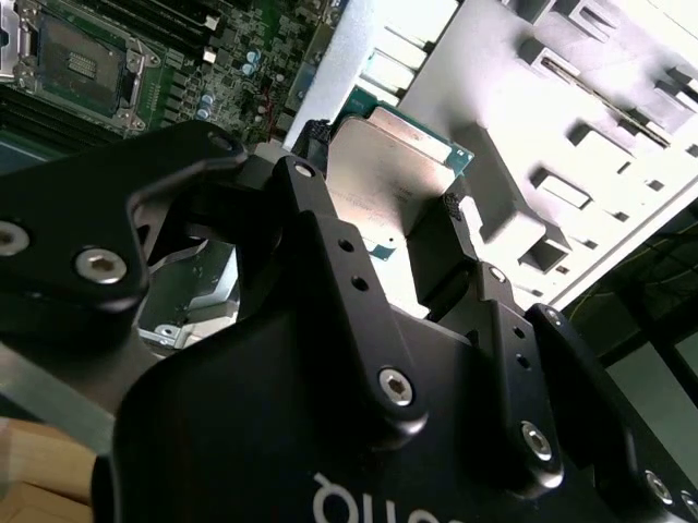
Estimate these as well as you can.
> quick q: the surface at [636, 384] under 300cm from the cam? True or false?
true
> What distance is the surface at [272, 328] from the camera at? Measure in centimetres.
about 7.6cm
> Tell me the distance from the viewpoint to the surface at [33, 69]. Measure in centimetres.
about 31.9cm
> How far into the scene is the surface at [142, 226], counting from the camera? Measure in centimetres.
about 8.6cm
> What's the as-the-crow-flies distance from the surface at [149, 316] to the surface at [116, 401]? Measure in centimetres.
about 26.1cm
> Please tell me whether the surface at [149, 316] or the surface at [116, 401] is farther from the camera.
the surface at [149, 316]
